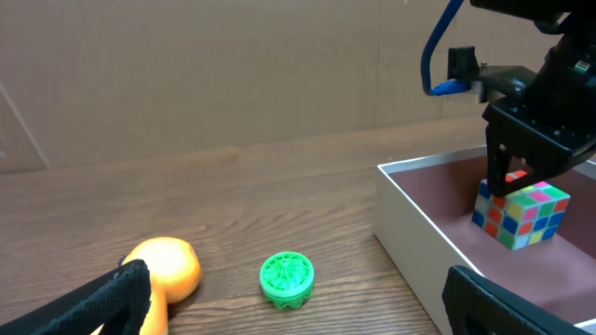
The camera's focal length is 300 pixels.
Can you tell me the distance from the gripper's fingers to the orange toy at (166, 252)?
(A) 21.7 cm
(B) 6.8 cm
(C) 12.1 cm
(A)

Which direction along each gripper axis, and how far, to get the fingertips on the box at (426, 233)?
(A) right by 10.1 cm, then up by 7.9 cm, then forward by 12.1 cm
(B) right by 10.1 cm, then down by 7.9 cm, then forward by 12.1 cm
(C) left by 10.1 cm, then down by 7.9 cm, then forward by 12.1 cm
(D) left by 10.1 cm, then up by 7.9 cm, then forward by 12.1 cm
(B)

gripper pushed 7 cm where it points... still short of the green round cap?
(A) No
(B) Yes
(B)

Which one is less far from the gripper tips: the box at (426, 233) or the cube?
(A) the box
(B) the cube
(A)

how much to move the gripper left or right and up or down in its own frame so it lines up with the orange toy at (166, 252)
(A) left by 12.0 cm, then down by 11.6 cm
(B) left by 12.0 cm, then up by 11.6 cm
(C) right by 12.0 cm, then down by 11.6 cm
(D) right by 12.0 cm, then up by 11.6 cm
(A)

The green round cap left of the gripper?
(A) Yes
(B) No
(A)

